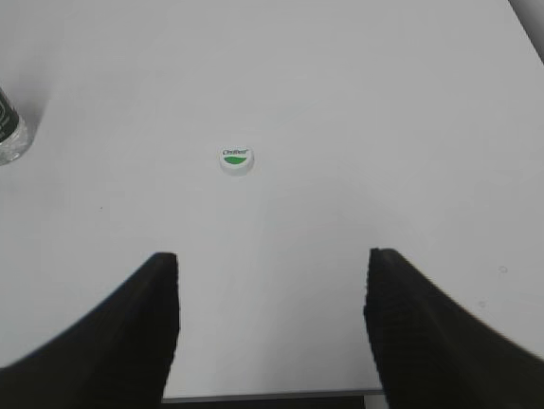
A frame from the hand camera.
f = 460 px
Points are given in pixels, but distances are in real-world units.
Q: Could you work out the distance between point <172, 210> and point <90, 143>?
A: ~12.0 cm
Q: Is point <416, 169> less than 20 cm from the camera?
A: no
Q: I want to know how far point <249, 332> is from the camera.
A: ~35.3 cm
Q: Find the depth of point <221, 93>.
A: ~49.6 cm
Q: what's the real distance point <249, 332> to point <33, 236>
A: ~20.6 cm
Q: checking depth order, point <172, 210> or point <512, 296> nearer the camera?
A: point <512, 296>
